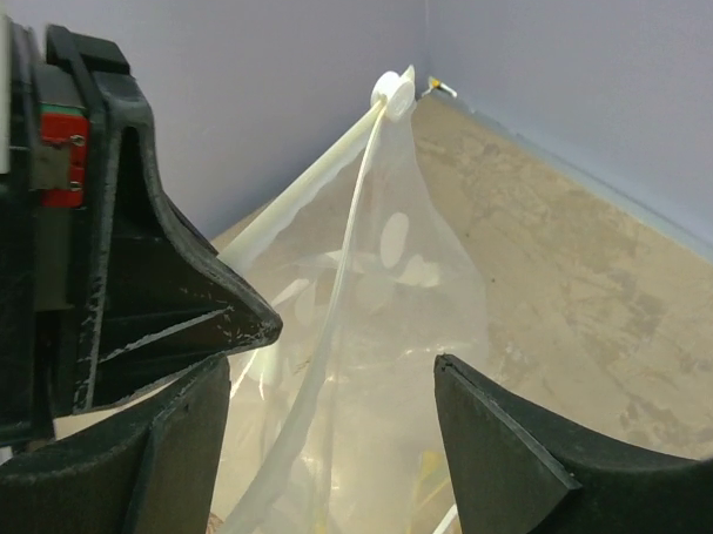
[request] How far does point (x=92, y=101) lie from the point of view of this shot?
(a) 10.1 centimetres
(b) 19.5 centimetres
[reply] (a)
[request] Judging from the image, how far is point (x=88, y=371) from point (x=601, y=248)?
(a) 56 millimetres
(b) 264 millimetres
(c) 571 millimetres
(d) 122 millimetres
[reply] (c)
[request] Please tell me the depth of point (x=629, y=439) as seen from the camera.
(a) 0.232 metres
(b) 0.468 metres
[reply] (b)
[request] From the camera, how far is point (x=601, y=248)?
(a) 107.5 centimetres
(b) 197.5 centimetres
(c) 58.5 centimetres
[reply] (c)
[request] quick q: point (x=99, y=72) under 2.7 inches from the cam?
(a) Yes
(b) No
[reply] (b)
